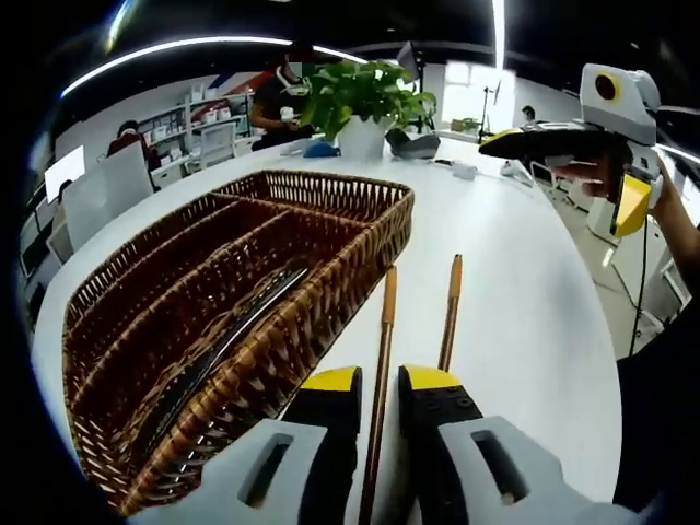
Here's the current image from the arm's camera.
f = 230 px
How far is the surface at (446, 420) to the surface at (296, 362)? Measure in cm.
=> 7.6
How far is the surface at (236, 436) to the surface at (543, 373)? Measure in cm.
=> 18.5
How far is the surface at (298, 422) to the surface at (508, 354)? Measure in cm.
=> 13.7
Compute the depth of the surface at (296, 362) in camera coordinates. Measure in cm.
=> 10.6
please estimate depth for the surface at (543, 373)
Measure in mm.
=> 114
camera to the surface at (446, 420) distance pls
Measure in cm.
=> 6.6
